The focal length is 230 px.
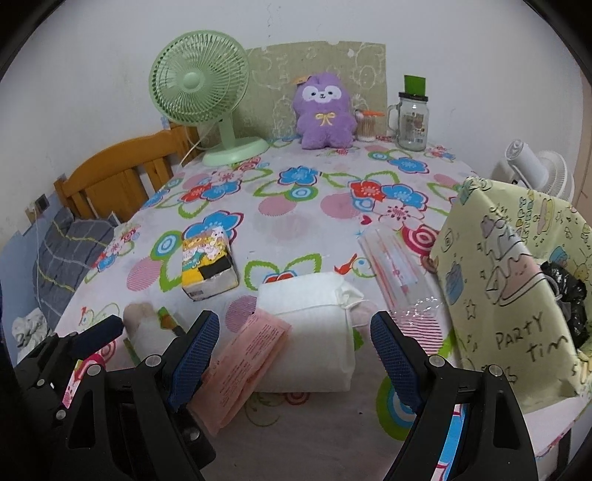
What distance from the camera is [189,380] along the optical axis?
7.6 centimetres

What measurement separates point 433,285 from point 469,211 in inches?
3.35

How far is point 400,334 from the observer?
8.9cm

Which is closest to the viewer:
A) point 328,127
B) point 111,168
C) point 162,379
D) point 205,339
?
point 162,379

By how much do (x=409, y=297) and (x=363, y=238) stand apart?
0.324 feet

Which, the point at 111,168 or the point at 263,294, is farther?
the point at 111,168

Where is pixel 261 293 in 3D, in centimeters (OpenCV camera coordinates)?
(-2.6, 3.2, 18.1)

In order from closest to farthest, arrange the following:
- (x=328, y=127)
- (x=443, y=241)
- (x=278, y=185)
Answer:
(x=443, y=241) < (x=278, y=185) < (x=328, y=127)

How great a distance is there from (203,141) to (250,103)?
0.19 metres

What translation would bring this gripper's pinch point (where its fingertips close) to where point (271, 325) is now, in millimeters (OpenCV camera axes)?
(-17, 11, 18)

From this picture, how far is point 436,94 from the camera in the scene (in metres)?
0.44

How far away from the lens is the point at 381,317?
106mm

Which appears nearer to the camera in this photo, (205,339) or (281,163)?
(205,339)

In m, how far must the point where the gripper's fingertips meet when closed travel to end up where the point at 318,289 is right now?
0.04

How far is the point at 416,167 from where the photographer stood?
377mm

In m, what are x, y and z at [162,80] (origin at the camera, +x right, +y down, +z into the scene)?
(-0.264, -0.349, 0.301)

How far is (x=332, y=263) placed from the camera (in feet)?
0.72

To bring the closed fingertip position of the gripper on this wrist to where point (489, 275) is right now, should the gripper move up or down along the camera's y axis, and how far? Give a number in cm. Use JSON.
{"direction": "up", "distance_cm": 2.3}

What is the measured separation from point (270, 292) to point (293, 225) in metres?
0.12

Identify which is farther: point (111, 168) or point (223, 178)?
point (111, 168)

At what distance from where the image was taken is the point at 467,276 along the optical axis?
0.13 meters

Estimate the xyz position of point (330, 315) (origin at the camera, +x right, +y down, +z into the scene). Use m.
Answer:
(0.024, 0.041, 0.148)

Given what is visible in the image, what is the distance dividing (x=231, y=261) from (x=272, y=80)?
1.803ft

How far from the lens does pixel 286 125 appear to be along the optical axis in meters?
0.57

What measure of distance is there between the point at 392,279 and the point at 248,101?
609 mm

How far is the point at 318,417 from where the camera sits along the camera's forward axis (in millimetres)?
119

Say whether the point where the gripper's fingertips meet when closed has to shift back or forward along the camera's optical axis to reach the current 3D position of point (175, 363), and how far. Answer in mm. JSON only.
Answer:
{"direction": "back", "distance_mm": 58}
